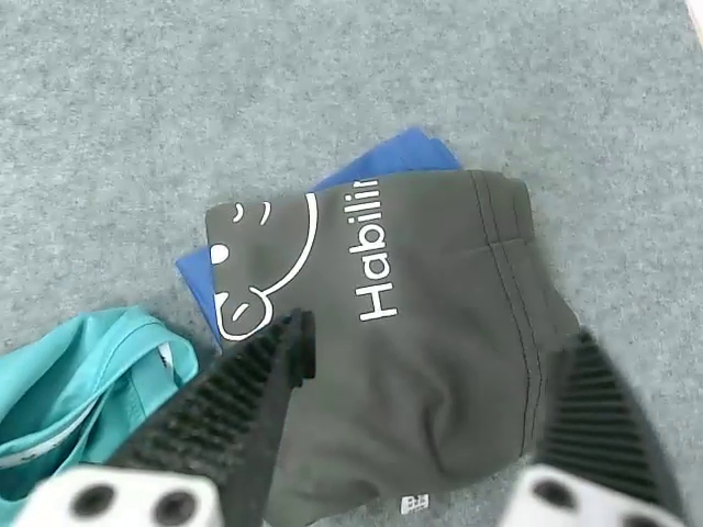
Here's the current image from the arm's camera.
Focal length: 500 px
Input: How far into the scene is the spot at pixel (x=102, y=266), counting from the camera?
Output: 26.7 cm
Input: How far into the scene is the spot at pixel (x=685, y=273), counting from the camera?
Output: 30.4 cm
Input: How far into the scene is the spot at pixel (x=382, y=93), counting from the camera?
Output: 30.6 cm
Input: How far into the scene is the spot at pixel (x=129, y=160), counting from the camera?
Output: 28.0 cm
